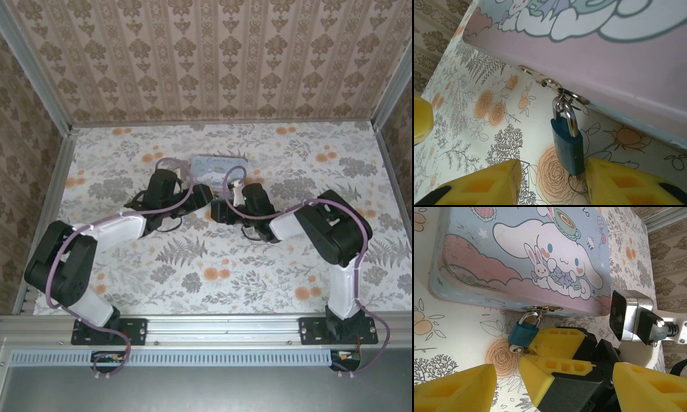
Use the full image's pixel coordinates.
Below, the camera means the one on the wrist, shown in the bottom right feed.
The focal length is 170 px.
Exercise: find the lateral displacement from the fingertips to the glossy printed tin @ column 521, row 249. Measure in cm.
2.6 cm to the left
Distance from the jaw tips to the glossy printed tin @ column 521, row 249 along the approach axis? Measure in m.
about 0.068 m
